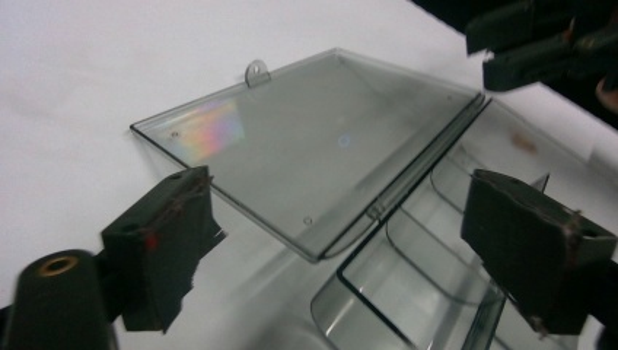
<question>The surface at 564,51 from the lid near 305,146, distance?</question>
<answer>15.5cm</answer>
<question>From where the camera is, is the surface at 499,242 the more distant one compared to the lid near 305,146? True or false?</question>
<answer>false</answer>
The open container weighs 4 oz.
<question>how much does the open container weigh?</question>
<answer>4 oz</answer>
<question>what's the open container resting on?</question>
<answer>a white surface</answer>
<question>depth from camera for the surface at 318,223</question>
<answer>16.4cm</answer>
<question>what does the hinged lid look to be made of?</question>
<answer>clear plastic</answer>
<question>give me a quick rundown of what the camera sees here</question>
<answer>A clear plastic box with divided compartments sits with its hinged lid open on a white surface. Dark gripper jaws show at the left and right edges, and another dark object is at the top right. The lid has a small tab on its edge and a rainbow-coloured patch of light on it.</answer>
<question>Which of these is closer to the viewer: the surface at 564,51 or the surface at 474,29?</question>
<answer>the surface at 564,51</answer>
